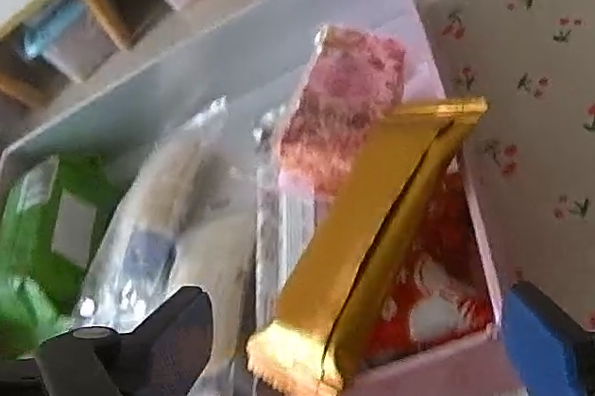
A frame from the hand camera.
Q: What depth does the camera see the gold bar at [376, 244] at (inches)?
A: 7.8 in
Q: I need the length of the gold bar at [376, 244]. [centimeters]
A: 10.5 cm
